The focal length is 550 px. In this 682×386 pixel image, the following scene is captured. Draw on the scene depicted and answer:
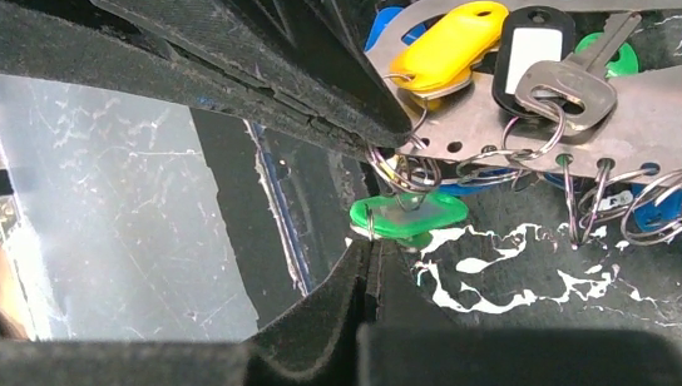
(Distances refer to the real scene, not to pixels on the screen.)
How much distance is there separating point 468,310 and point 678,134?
0.423 ft

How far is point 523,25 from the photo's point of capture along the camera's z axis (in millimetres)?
150

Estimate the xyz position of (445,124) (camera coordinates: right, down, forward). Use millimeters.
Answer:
(29, -19, 148)

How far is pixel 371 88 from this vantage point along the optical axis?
139 millimetres

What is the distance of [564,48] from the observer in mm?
143

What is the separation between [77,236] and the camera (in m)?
0.523

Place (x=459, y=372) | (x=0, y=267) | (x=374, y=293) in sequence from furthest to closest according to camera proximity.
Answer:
(x=0, y=267) > (x=374, y=293) > (x=459, y=372)

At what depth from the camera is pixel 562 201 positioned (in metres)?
0.190

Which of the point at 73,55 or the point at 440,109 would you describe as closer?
the point at 73,55

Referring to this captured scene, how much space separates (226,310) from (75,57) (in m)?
0.263

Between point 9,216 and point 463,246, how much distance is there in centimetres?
60.1

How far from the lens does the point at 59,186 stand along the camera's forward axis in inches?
21.05

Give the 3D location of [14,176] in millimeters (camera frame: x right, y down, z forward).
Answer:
(-350, -19, 624)

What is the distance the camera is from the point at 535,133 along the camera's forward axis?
0.445 ft

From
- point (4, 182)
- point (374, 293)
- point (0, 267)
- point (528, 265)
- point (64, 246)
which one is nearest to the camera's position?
point (374, 293)

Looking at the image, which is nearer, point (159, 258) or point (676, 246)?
point (676, 246)

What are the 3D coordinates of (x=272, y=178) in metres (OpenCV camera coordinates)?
(-0.037, -0.008, 0.306)

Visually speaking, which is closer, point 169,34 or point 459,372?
point 459,372

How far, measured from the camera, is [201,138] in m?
0.347

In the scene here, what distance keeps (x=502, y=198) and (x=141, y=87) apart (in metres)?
0.138

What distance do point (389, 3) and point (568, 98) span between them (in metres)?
0.120

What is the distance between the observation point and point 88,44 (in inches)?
4.60

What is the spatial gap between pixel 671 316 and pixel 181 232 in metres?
0.305
